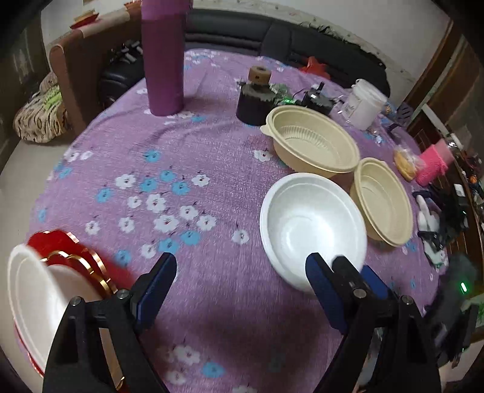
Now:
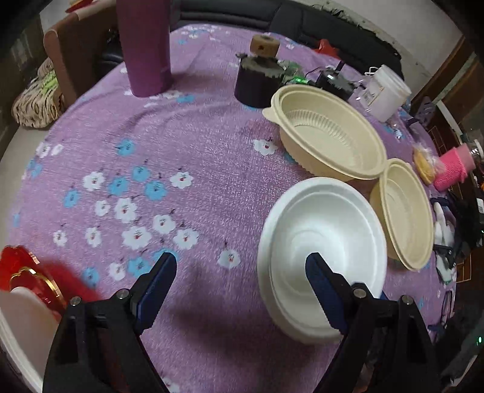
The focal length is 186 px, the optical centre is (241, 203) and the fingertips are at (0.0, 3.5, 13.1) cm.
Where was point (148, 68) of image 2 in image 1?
[166, 91]
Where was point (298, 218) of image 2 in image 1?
[286, 205]
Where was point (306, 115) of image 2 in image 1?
[294, 130]
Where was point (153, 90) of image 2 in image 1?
[170, 110]
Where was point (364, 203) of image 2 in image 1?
[340, 191]
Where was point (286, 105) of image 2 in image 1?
[278, 123]
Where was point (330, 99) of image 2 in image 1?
[313, 115]
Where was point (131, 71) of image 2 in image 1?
[151, 93]
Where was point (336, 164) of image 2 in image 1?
[318, 163]
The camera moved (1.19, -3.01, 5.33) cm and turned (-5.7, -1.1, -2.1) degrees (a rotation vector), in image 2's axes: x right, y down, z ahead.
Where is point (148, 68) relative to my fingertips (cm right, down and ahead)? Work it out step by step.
Match in image 1: (166, 91)
Lens distortion: too large to triangulate
Depth ~ 16.5 cm
Right of the camera ~ -11.7 cm
Down from the camera ~ -17.0 cm
From the fingertips = (right, down, depth) - fingertips = (-11.7, -17.0, 16.5) - (0.0, 3.5, 13.1) = (-11.7, -20.5, 3.4) cm
Between the fingers? no
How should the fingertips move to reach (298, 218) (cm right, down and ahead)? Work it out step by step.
Match in image 1: (286, 205)
Lens distortion: small
Corrected for the turn = (286, 205) rotated by (5.7, 1.1, 2.1) degrees = (290, 188)
Shift in y = 188 - 218 = -30 px
Pixels from centre = 188 - 203 = -15 px
Depth = (focal length * move down - pixels from centre * move ahead) / shift = (186 * (-3.01) - (-15) * 5.33) / (-30) = (-559.86 - (-79.95)) / (-30) = -479.91 / (-30) = 16.0 cm
Right of the camera = (x - centre x) * depth / focal length = (298 - 241) * 16.0 / 186 = 4.9 cm
Down from the camera = (y - centre y) * depth / focal length = (218 - 203) * 16.0 / 186 = 1.3 cm
From the fingertips = (right, down, depth) - fingertips = (4.9, 1.3, 16.0) - (0.0, 3.5, 13.1) = (4.9, -2.2, 2.9) cm
Between the fingers? no
